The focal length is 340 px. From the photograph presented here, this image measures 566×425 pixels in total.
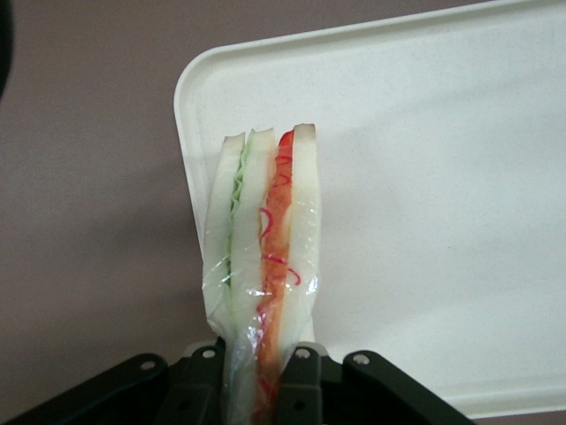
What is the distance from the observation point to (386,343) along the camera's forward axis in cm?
24.1

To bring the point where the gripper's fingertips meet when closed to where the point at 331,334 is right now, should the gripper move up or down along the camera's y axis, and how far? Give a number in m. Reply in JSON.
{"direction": "down", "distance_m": 0.030}

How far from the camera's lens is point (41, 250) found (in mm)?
242

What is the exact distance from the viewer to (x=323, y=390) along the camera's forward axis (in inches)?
3.91

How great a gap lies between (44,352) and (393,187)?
281 mm

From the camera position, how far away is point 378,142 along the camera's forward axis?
219 millimetres

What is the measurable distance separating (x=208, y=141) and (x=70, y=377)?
0.682 feet

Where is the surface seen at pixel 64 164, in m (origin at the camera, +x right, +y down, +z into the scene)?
(-0.150, -0.036, 0.231)

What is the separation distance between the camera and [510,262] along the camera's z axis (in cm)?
23.0

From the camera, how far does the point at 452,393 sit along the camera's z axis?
24.6cm

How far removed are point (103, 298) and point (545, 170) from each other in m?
0.312

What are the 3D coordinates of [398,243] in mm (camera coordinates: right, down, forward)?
(76, 18, 229)

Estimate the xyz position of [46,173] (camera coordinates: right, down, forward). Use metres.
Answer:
(-0.163, -0.030, 0.233)

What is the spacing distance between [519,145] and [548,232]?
6.2 centimetres

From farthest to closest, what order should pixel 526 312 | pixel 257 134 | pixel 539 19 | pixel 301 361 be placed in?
1. pixel 526 312
2. pixel 539 19
3. pixel 257 134
4. pixel 301 361

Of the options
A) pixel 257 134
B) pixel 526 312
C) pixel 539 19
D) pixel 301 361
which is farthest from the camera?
pixel 526 312

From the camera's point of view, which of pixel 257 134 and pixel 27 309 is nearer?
pixel 257 134

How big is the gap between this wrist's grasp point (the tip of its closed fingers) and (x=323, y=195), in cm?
9.8

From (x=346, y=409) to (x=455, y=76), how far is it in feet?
0.655

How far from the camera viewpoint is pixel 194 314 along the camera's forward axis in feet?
0.806

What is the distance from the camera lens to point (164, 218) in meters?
0.235

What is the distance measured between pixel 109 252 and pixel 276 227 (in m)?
0.163

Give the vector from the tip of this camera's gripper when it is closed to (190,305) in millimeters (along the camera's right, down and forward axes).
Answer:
(-56, 11, 81)

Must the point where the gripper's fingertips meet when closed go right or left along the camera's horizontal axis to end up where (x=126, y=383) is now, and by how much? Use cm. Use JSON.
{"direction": "left", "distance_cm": 3.6}

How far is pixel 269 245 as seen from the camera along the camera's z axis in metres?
0.129

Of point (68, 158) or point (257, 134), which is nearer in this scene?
point (257, 134)
